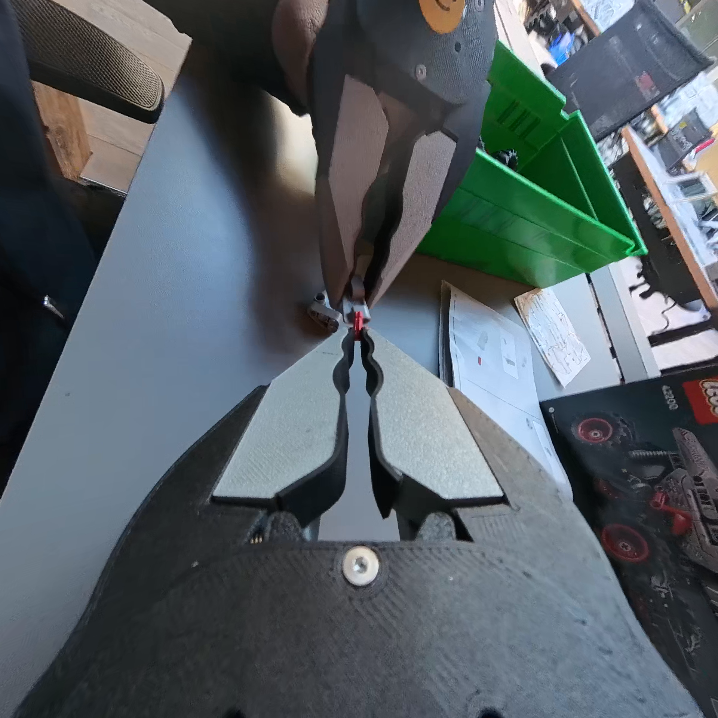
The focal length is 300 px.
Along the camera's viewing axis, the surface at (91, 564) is 11.9 centimeters out.
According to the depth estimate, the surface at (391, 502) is 7.3 centimeters from the camera.
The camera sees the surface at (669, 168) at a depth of 327.6 centimeters.
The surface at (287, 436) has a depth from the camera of 7.8 centimeters.
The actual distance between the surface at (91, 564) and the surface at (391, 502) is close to 13.0 centimeters.
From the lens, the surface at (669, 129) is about 330.4 centimeters away.
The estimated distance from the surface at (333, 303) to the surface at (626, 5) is 356.4 centimeters.
